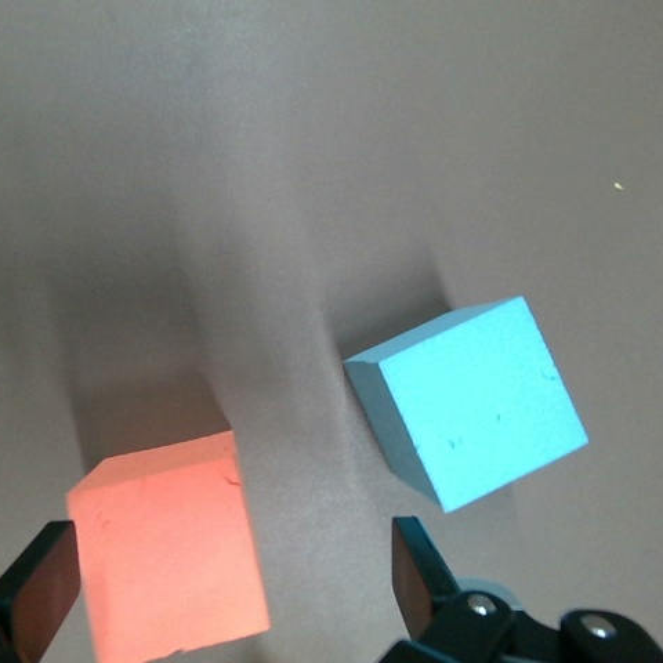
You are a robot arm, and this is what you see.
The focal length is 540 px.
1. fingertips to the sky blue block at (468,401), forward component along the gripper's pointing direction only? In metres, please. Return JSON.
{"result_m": 0.026}
